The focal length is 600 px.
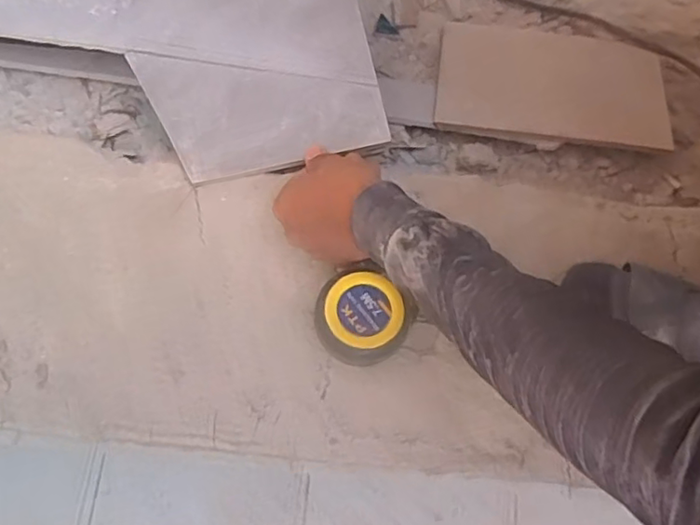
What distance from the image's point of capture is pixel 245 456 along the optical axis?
0.44 metres

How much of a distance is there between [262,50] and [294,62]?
0.03 meters

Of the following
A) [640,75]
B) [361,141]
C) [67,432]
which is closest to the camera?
[67,432]

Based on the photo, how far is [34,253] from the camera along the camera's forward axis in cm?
49.0

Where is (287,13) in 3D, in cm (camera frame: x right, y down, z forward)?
(-5.6, -22.2, 54.0)

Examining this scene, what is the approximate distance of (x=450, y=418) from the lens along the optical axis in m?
0.46

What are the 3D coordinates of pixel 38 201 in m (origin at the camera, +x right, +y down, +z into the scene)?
(-0.258, -0.050, 0.500)

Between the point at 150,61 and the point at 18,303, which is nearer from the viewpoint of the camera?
the point at 18,303

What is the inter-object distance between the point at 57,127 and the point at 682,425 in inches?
22.14

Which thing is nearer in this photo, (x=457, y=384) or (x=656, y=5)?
(x=457, y=384)

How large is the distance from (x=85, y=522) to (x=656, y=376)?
53.8 centimetres

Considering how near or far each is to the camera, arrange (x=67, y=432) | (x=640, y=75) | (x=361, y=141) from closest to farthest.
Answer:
(x=67, y=432)
(x=361, y=141)
(x=640, y=75)

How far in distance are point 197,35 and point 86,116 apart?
15.0 cm

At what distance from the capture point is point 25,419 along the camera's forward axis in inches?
17.60

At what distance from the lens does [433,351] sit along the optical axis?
0.47 m

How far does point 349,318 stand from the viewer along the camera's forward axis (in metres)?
0.43

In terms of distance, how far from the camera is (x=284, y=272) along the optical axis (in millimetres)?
489

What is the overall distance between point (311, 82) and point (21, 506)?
0.48 meters

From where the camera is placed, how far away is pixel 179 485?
0.59 meters

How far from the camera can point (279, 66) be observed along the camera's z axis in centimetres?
52.9

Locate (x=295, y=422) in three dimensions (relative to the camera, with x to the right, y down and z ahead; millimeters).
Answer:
(-41, 119, 452)

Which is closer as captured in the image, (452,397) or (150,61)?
(452,397)

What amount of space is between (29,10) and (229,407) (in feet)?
1.35
